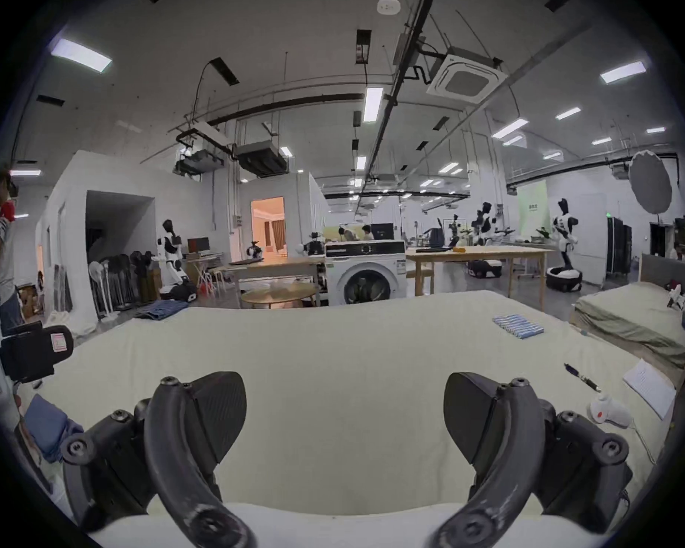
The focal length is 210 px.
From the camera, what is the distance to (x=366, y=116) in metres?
3.576

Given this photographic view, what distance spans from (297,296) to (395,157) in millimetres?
8988

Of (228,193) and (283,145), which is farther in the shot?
(283,145)

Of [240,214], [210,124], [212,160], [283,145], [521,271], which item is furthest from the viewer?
[283,145]

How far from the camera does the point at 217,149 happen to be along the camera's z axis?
4.863m

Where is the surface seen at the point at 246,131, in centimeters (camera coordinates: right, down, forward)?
(-314.9, -468.4, 543.4)

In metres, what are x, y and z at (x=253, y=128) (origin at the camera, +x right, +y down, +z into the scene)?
(-3.119, -5.122, 5.827)

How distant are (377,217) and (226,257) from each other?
581.7 centimetres

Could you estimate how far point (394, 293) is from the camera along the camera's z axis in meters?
1.569

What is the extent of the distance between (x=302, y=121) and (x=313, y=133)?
2.919 feet

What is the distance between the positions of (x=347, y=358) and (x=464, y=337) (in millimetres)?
374

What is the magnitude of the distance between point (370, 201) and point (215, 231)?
19.404 feet

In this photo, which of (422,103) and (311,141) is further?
(311,141)

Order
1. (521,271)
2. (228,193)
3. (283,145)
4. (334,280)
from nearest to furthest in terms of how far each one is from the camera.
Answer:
1. (334,280)
2. (521,271)
3. (228,193)
4. (283,145)

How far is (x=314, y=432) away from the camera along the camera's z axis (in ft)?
0.986

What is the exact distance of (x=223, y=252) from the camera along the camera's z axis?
563.9 centimetres

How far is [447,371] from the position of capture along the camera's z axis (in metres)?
0.430

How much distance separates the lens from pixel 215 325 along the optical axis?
0.790m

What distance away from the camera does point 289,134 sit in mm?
6733

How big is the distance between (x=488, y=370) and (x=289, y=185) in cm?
682.9

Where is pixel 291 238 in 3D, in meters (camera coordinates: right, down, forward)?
(-1.620, -1.109, 6.452)

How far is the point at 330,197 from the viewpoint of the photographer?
8387 mm

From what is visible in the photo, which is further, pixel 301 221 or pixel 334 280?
pixel 301 221
